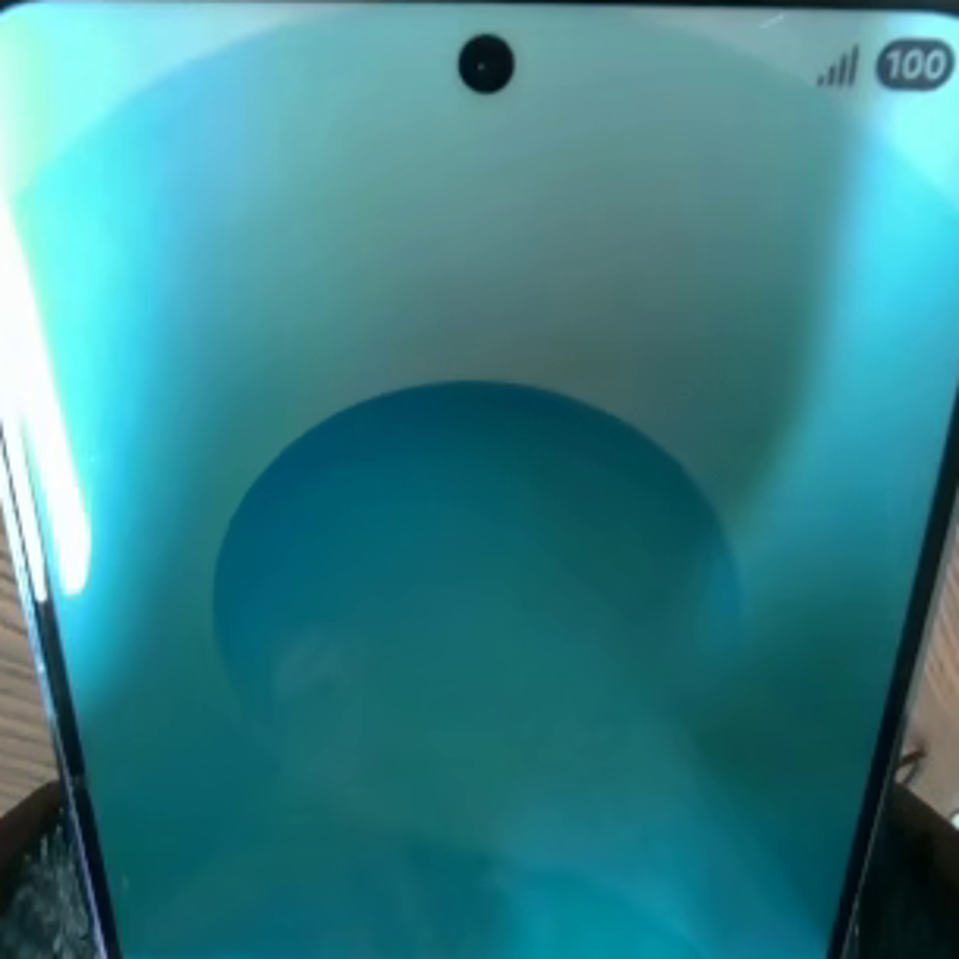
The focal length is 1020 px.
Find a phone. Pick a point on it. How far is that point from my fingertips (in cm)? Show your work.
Where the fingertips would meet: pixel (472, 838), depth ≈ 9.5 cm
Phone: pixel (485, 259), depth ≈ 6.8 cm
Ahead = object depth − fingertip depth = 6.8 − 9.5 = -2.7 cm
Right of the fingertips ≈ 0.1 cm
Down from the fingertips ≈ -4.8 cm
Distance = √(ahead² + right² + down²) = √((-2.7)² + 0.1² + (-4.8)²) = 5.5 cm
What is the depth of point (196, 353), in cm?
7.1
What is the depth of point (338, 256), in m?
0.068
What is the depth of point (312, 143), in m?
0.065
